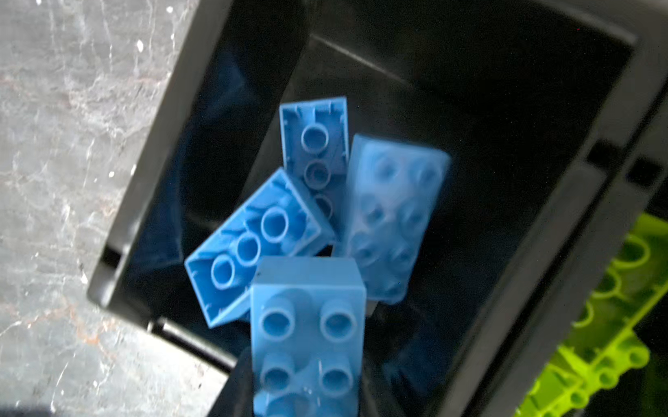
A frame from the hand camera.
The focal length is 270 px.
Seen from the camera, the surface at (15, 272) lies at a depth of 16.5 centimeters.
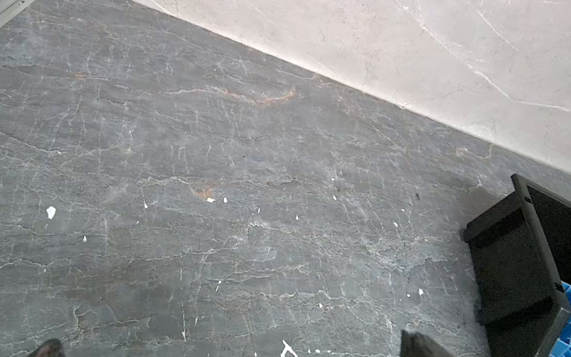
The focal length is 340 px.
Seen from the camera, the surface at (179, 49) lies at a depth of 42.6 centimeters.
